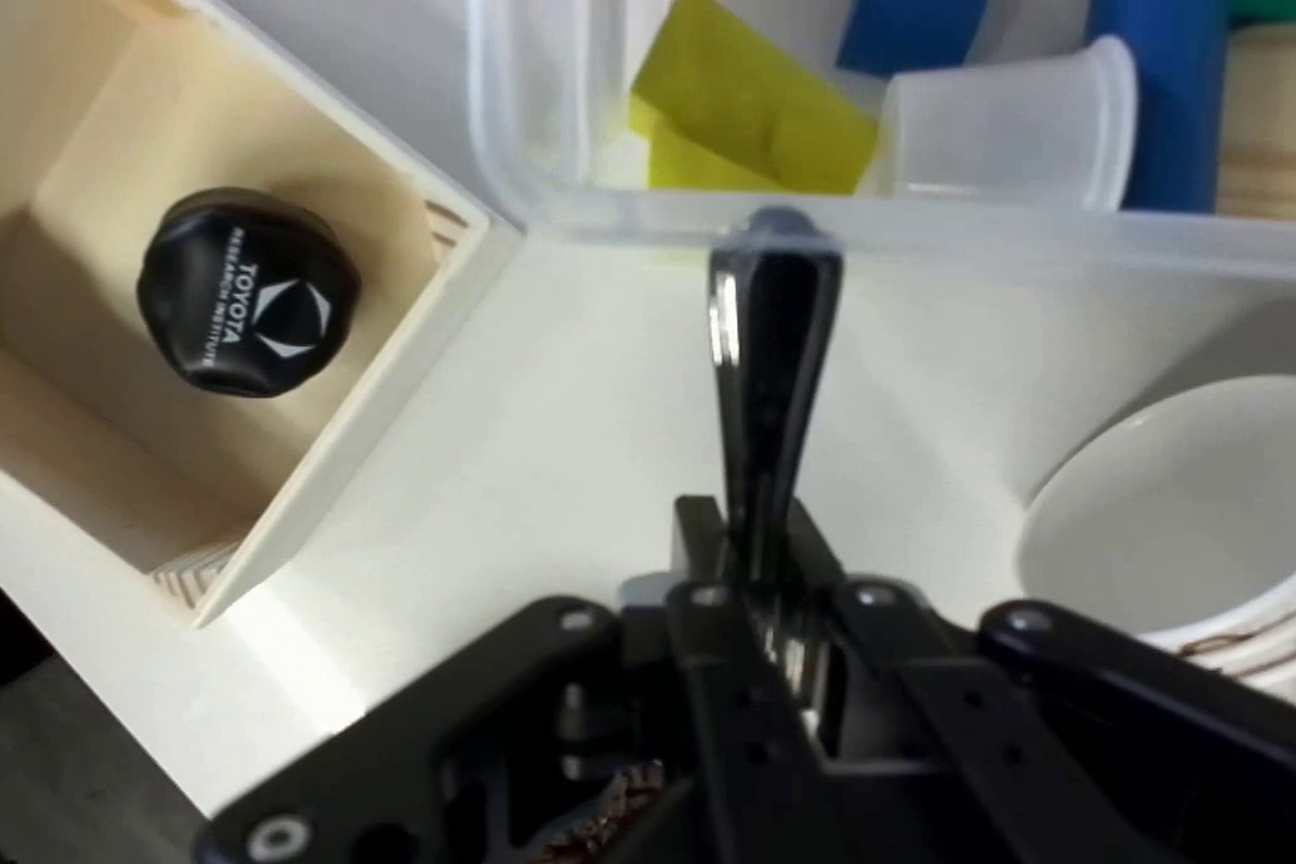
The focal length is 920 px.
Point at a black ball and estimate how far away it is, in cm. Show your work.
Pixel: (247, 294)
Endpoints: (218, 393), (273, 200)
Span in pixels = √((273 − 218)² + (393 − 200)²) = 201 px
Physical span ≈ 5.2 cm
Distance from the camera = focal length × physical span ÷ span in pixels = 920 × 5.2 ÷ 201 = 23.8 cm
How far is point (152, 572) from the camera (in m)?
0.24
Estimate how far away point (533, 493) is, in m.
0.29
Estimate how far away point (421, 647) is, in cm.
30.3
